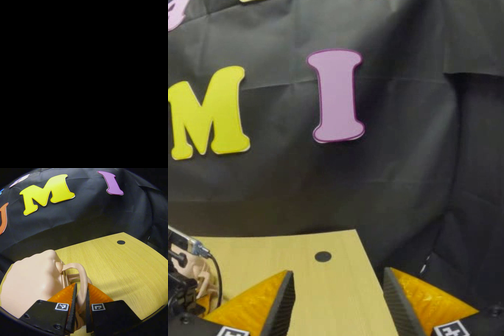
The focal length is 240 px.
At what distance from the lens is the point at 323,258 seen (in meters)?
0.752

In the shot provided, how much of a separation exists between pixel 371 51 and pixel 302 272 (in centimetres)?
84.2

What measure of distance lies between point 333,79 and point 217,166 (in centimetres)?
51.3

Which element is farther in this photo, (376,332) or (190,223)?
(190,223)

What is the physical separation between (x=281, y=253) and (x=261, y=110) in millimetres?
552

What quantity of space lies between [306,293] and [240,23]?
1.003 metres

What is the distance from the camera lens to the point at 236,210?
0.830m

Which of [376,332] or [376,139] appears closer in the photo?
[376,332]

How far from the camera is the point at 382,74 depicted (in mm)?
752

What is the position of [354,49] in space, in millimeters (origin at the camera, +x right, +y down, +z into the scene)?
(60, -445, 712)

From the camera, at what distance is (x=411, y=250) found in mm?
983

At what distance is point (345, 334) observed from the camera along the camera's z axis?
44.9cm

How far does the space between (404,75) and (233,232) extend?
2.984ft

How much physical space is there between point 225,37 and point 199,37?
0.110 m

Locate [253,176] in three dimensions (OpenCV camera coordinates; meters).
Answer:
(-0.281, 0.027, 0.801)

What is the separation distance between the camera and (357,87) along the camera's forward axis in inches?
29.66

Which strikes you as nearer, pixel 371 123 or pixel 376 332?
pixel 376 332

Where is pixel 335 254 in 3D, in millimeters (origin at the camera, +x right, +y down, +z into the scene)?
(-3, 327, 768)

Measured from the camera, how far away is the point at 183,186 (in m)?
0.774

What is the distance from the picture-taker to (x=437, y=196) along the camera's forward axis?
91.2 centimetres

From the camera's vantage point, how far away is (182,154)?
2.476 ft
